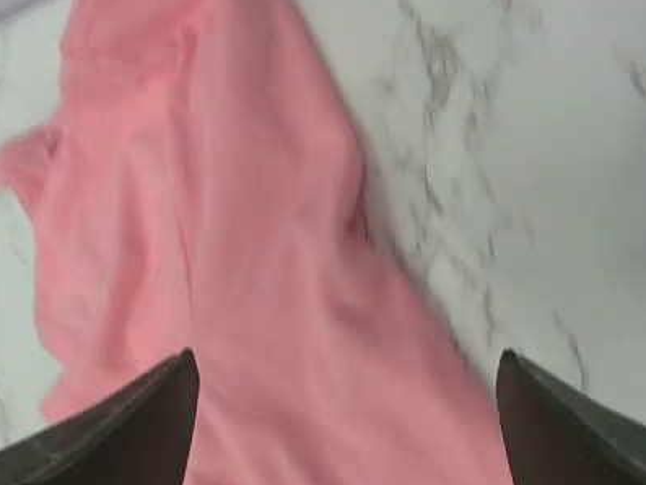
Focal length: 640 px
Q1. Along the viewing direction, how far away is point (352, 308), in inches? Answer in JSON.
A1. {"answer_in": 9.0}

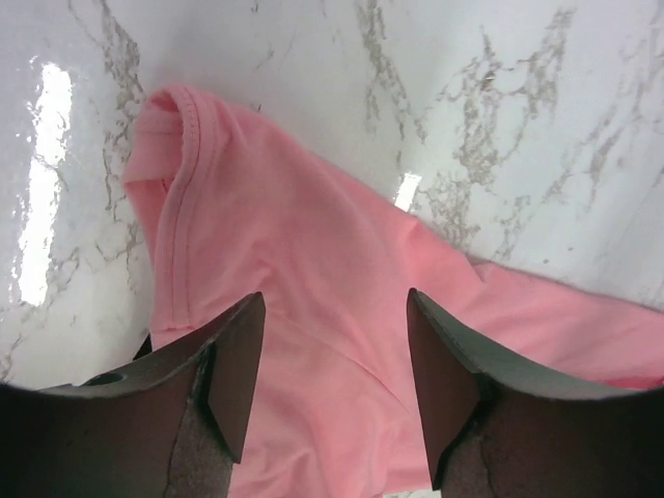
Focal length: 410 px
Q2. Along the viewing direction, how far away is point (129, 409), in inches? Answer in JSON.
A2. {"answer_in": 2.1}

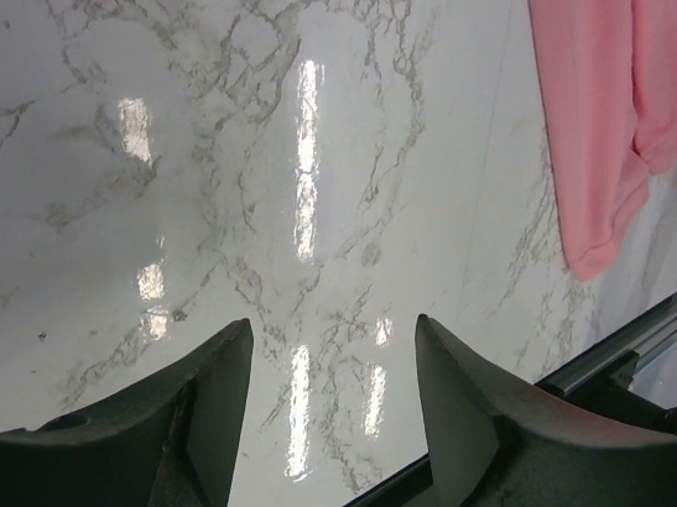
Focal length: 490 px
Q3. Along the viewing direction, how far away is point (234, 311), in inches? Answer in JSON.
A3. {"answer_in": 7.6}

